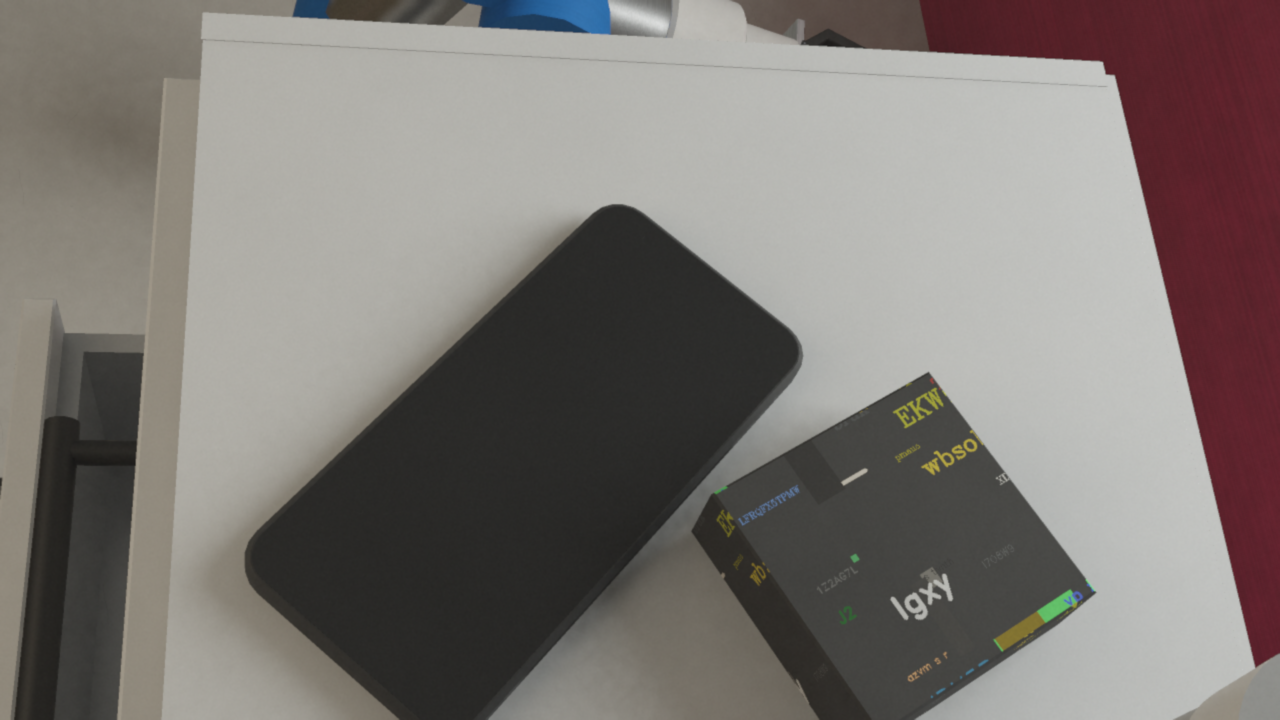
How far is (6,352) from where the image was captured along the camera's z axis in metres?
1.223

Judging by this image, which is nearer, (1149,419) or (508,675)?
(508,675)

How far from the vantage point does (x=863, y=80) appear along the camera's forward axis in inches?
21.67

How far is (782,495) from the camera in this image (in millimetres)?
446

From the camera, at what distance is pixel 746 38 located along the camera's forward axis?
1.097m

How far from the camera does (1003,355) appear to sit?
511mm

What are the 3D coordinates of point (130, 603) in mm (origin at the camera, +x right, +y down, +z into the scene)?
(-133, 64, 443)

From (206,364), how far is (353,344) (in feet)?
0.132

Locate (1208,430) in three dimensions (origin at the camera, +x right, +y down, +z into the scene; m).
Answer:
(0.348, 0.043, 1.040)

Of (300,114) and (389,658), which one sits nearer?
(389,658)

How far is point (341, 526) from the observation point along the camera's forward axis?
44.1cm

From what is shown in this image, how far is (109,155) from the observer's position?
4.303 feet

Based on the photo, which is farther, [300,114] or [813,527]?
[300,114]

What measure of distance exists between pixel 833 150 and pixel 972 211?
0.048 m

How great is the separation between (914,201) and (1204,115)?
58.4 cm

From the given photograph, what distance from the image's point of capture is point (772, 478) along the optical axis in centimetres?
44.7

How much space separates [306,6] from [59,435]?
2.167ft
